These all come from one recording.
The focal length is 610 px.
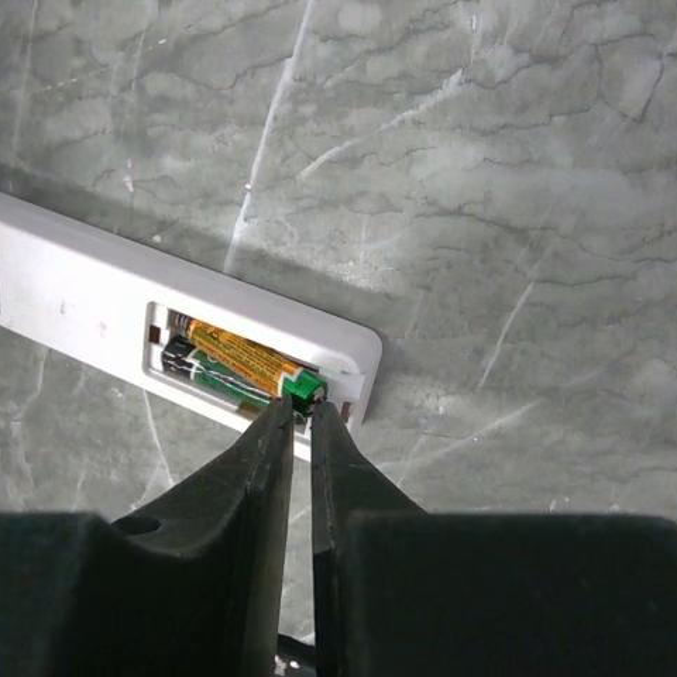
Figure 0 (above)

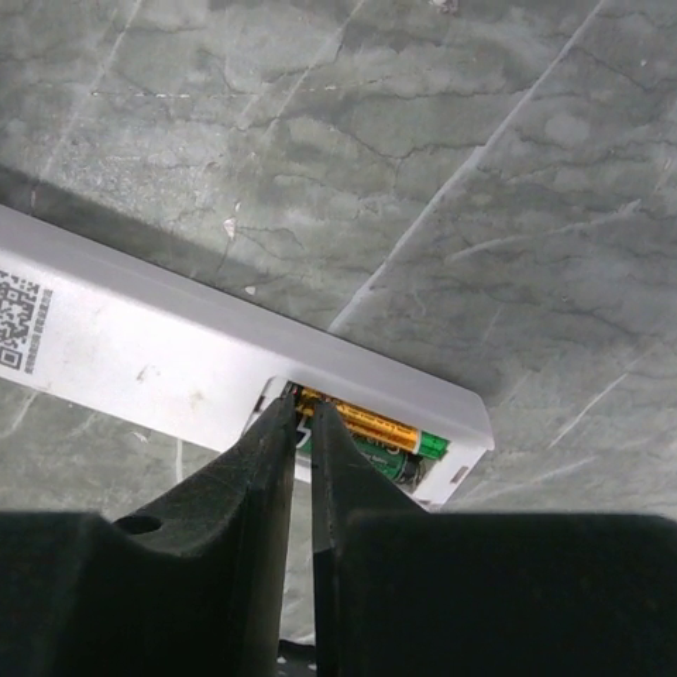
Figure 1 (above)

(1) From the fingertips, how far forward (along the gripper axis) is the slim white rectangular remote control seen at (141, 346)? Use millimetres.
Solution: 7
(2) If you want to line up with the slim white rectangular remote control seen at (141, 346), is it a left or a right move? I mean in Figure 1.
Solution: left
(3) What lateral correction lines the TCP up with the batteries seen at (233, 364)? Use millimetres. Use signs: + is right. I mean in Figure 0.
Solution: -19
